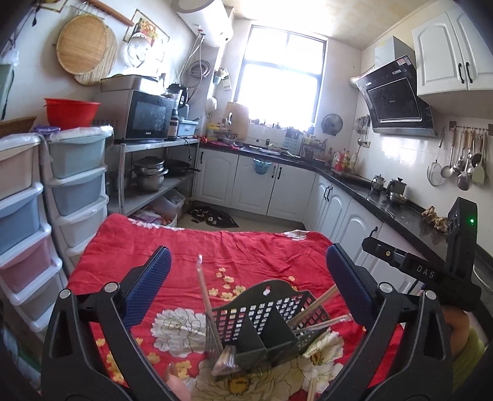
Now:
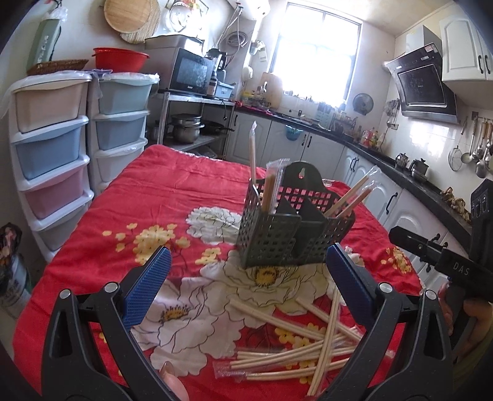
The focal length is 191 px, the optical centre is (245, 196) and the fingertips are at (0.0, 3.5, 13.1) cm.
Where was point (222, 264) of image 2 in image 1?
[194, 382]
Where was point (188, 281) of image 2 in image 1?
out of view
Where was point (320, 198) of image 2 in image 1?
[291, 301]
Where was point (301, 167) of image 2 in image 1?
[266, 286]
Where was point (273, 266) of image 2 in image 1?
[245, 374]
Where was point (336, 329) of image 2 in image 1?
out of view
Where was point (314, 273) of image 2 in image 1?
[289, 370]
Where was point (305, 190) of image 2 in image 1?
[272, 302]
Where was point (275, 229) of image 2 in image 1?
[239, 363]
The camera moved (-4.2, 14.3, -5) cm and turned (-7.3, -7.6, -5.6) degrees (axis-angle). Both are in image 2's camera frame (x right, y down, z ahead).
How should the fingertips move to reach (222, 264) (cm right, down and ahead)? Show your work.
In image 1: (194, 382)
Lens distortion: too large to triangulate
Depth: about 25.9 cm
Right of the camera: about -3.3 cm
Down from the camera: about 9.7 cm
Offset = (right, down, depth) - fingertips = (-3.3, 9.7, 25.9) - (0.0, 3.5, 13.1) = (-3.3, 6.2, 12.8) cm
If I closed now, would that point be between the fingertips? no
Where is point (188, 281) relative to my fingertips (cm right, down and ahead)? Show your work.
In image 1: out of view, so can't triangulate
Depth: about 21.8 cm
Right of the camera: about -7.4 cm
Down from the camera: about 10.8 cm
Offset = (right, down, depth) - fingertips = (-7.4, 10.8, 21.8) - (0.0, 3.5, 13.1) = (-7.4, 7.3, 8.7) cm
If I closed now, would that point be between the fingertips? no
